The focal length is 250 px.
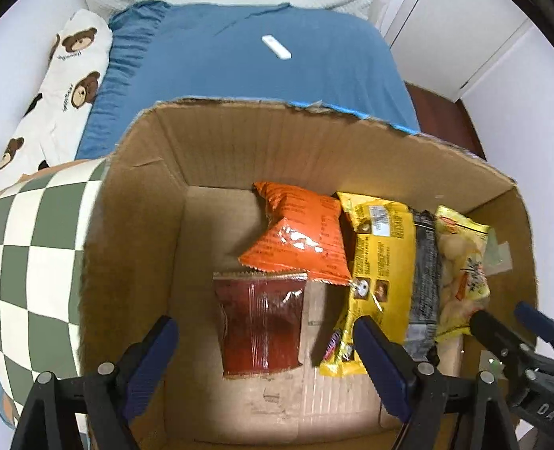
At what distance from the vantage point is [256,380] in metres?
0.18

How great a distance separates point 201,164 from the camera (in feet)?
0.63

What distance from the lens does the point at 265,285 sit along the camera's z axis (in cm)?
17.1

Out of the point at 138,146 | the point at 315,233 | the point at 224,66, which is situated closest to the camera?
the point at 138,146

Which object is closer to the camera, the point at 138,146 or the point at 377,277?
the point at 138,146

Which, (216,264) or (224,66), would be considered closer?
(216,264)

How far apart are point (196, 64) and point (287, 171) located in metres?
0.83

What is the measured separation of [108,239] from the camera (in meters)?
0.11

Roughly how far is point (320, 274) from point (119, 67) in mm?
1109

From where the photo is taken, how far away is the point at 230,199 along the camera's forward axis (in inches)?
8.98

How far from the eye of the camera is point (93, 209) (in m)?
0.10

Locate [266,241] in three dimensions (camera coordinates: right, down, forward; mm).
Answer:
(-8, 12, 176)

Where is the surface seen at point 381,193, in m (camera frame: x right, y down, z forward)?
(0.102, -0.032, 0.220)

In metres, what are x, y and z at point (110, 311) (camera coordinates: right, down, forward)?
(-0.096, 0.048, 0.110)

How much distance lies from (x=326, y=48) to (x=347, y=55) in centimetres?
9.3

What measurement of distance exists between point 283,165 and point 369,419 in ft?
0.85

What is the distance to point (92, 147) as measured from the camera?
61.5cm

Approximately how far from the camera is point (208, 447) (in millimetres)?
141

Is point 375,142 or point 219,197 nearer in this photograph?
point 375,142

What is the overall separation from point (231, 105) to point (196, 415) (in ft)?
0.81

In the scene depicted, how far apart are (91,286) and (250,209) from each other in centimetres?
15.6

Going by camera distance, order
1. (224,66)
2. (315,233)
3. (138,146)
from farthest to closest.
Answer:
(224,66)
(315,233)
(138,146)

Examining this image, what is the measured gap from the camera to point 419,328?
0.586 ft
